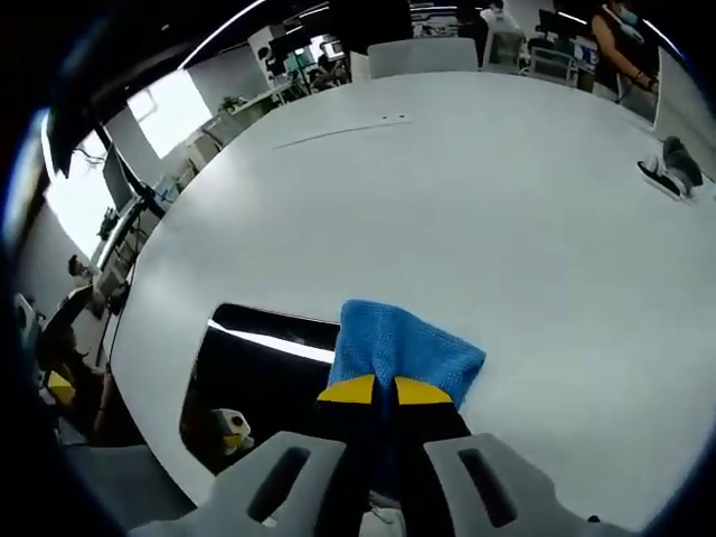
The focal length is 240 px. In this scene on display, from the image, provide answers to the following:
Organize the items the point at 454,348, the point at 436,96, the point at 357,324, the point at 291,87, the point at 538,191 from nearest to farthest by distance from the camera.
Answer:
the point at 454,348 < the point at 357,324 < the point at 538,191 < the point at 436,96 < the point at 291,87

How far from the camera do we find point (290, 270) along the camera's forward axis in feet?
0.682

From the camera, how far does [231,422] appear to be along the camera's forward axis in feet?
0.433

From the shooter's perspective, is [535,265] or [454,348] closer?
[454,348]

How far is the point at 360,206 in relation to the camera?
0.234m

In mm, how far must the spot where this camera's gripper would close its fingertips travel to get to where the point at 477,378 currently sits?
54

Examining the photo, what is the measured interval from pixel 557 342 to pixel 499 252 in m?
0.083

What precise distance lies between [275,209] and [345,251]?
13.8 centimetres

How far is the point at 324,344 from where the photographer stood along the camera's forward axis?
15.4cm

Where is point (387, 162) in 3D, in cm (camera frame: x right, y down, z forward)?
(2.2, -13.8, 27.5)

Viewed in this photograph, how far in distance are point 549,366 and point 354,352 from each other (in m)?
0.125

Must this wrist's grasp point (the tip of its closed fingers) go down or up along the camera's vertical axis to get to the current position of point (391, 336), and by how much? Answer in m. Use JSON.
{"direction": "up", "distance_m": 0.021}

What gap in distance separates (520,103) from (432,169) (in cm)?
39.9

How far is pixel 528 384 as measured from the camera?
0.107 m

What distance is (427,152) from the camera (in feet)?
0.887

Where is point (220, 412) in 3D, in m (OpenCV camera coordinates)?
(-0.121, 0.115, 0.138)

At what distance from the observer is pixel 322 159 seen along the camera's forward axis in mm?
329

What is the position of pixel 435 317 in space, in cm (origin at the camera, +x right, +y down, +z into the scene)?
(4.3, 3.0, 14.9)

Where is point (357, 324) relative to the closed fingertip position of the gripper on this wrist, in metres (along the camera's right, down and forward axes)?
(-0.018, -0.025, 0.005)

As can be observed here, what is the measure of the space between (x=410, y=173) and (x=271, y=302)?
199mm

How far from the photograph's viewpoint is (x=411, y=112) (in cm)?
38.0

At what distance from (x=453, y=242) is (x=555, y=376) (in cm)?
12.9

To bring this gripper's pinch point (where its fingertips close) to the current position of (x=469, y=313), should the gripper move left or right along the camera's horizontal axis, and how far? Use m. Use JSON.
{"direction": "right", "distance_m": 0.054}

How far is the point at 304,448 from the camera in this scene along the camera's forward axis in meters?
0.051

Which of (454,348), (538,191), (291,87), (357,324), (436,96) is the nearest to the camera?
(454,348)

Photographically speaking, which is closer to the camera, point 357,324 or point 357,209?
point 357,324

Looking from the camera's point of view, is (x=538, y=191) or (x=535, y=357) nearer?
(x=535, y=357)
